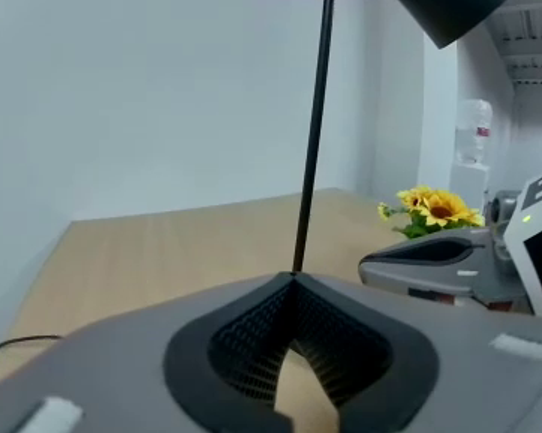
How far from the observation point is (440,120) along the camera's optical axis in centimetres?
90.4

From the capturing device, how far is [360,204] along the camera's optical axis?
760 millimetres

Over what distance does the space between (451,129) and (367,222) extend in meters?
0.973

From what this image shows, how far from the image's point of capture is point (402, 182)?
98.1 centimetres

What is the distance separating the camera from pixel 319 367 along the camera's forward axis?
9.1 cm

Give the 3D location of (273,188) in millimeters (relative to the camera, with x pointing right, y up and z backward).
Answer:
(7, 103, -820)

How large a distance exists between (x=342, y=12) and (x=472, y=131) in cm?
120.2

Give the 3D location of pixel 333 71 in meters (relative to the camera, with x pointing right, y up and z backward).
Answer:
(0.254, 0.590, -0.775)

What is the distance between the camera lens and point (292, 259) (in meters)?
0.458

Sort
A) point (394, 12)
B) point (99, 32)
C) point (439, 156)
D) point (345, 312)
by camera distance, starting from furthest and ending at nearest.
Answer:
point (439, 156)
point (394, 12)
point (99, 32)
point (345, 312)

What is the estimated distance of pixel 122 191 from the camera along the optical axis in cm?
58.5

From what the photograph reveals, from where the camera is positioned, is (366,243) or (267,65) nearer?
(366,243)

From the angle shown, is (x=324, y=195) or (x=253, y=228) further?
(x=324, y=195)

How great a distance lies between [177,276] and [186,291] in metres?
0.045

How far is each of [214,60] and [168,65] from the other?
14.0cm

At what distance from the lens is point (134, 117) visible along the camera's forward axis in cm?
53.1

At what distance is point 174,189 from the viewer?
0.656 m

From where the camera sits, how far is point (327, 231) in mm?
572

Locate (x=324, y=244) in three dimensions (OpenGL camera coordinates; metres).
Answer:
(0.119, -0.067, -0.511)

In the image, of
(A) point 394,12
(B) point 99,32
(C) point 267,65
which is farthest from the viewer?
(A) point 394,12

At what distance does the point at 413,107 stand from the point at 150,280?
1136 millimetres

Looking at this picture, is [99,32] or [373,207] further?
[373,207]

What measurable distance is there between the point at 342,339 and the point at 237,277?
1.123 ft
